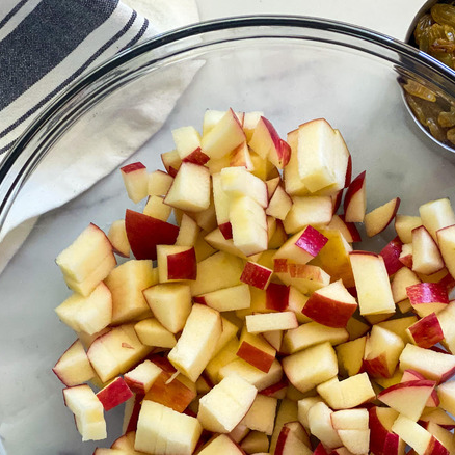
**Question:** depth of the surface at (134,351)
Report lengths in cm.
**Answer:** It's roughly 39.0 cm from the lens.

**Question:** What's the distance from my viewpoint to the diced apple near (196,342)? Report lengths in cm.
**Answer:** 37.6 cm.

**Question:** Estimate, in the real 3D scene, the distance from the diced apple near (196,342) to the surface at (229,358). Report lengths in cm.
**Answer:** Estimated: 2.1 cm.

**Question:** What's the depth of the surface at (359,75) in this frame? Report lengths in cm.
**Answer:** Maybe 42.1 cm.

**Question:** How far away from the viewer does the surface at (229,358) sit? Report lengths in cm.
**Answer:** The camera is 39.1 cm from the surface at (229,358).

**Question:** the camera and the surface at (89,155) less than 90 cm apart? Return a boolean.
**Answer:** True

